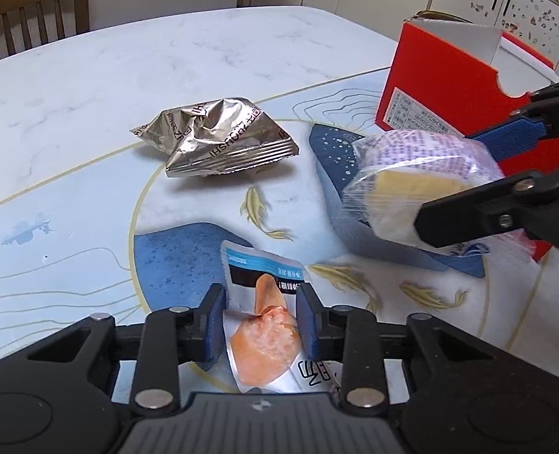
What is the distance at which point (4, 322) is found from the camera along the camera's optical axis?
0.150 metres

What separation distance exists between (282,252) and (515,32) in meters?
1.992

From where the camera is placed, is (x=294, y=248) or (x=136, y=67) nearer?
(x=294, y=248)

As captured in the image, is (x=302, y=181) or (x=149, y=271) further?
(x=302, y=181)

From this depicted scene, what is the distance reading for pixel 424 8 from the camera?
1707 mm

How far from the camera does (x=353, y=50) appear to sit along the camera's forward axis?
0.476 metres

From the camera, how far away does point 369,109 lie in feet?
1.164

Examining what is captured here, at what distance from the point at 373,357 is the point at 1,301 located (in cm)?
19.6

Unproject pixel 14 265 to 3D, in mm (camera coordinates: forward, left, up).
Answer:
(173, 159, -26)

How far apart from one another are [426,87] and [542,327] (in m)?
0.214

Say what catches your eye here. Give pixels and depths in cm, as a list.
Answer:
- crumpled silver foil packet [215, 143]: 21.9 cm
- red box [451, 92]: 25.5 cm

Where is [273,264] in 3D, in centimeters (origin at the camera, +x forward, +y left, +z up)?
(16.4, 0.3, -1.7)

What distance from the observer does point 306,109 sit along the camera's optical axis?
1.089 feet

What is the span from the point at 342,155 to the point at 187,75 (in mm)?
188

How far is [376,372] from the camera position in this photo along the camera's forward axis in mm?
71

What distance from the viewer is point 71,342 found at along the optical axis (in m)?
0.081

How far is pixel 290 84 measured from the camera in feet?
1.194

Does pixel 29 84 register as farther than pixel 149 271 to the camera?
Yes
